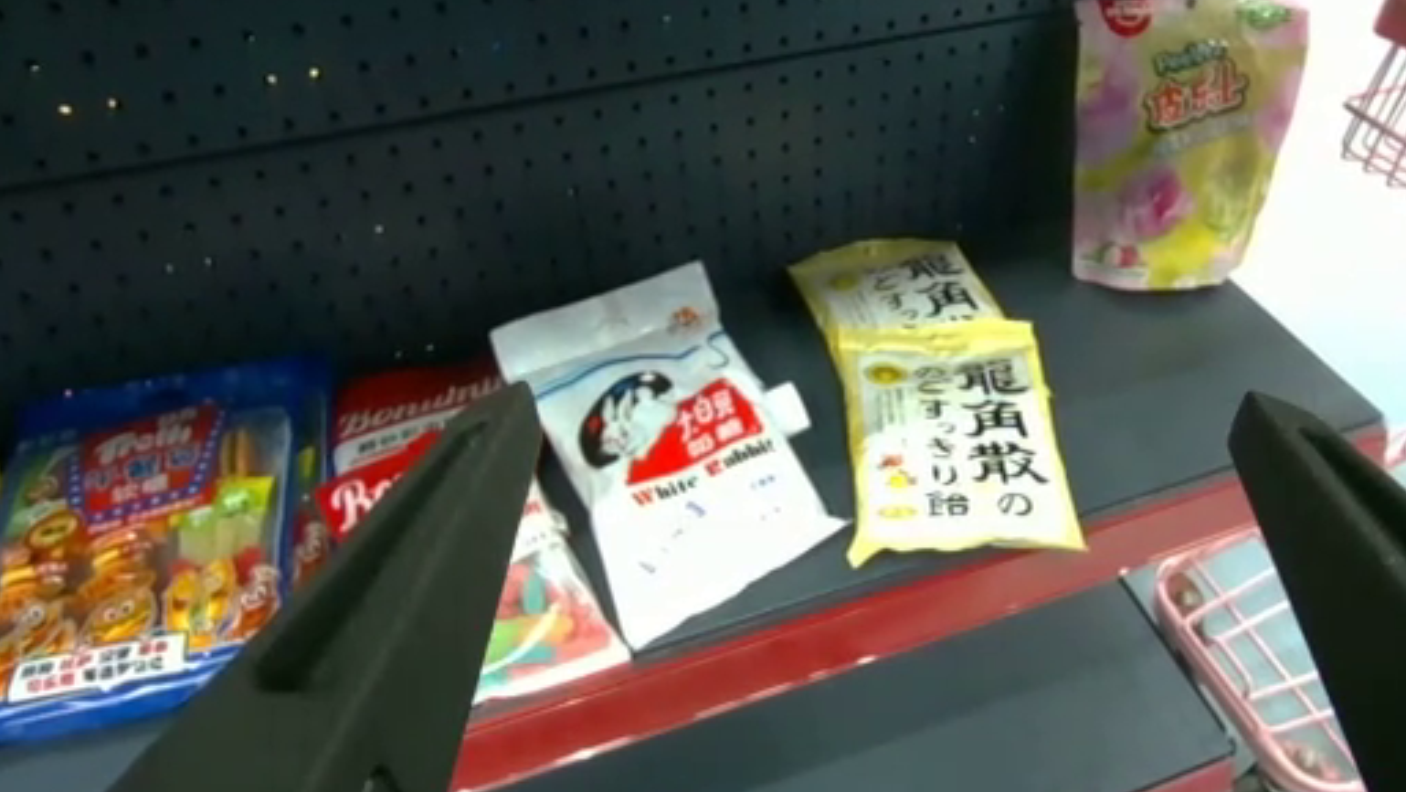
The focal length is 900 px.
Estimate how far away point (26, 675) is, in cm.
42.9
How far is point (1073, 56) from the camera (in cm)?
64.8
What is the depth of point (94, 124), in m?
0.467
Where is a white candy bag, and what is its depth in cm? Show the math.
Location: (664, 431)
Opposite edges: (576, 484), (761, 383)
Size in pixels = √((761 - 576)² + (484 - 383)²) = 211 px
Real size ≈ 12.5 cm
Depth = focal length · real size / size in pixels = 900 · 12.5 / 211 = 53.3 cm
